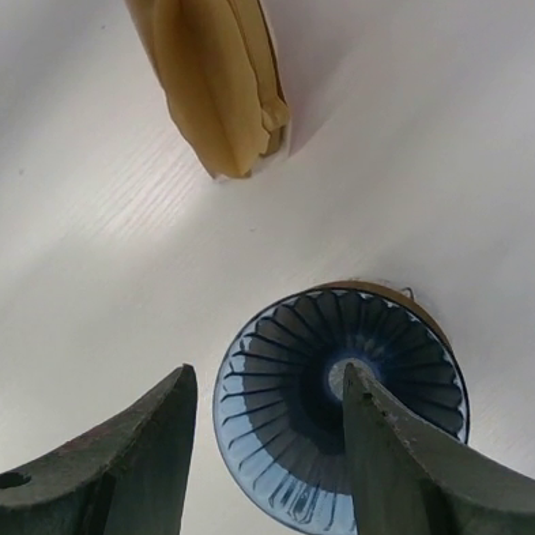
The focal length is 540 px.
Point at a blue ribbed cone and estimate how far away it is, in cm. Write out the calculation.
Pixel: (278, 417)
Edge pixels: (238, 485), (425, 322)
Size in the image = √((425 − 238)² + (485 − 322)²) = 248 px
Physical size ≈ 9.4 cm
Distance from the camera = focal length × physical size ÷ size in the image = 540 × 9.4 ÷ 248 = 20.5 cm
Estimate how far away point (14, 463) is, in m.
0.409
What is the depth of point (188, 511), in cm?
37.9
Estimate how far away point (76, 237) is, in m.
0.391
